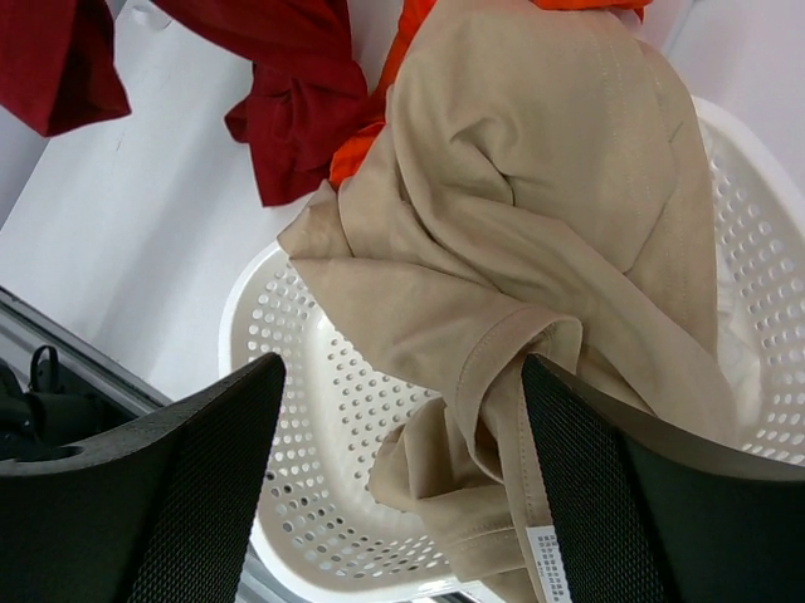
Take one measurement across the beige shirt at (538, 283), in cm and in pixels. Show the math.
Physical size ≈ 19.0 cm
Edges: (358, 349), (713, 220)
Apparent size = √((713 - 358)² + (349 - 220)²) = 378 px
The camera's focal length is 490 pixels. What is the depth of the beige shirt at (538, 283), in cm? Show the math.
Depth = focal length · physical size / apparent size = 490 · 19.0 / 378 = 24.6 cm
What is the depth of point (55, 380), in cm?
50.0
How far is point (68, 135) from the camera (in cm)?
61.0
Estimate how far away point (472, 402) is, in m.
0.20
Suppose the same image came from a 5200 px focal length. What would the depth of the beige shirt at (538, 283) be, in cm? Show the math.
Depth = focal length · physical size / apparent size = 5200 · 19.0 / 378 = 261.4 cm
